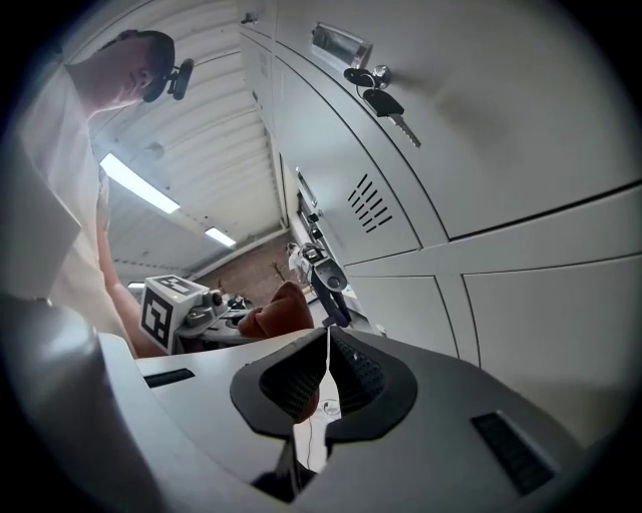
The actual distance between point (378,175) and point (366,315) is close to 13 in.
The camera sees point (316,206) at a depth of 13 in.
The distance separating point (398,286) and point (316,206) is roughly 10 in.
The range from the camera to point (221,214) is 110 in.
The depth of point (367,274) is 10 in.
Judging by eye, point (284,140) is 13 in from the camera.
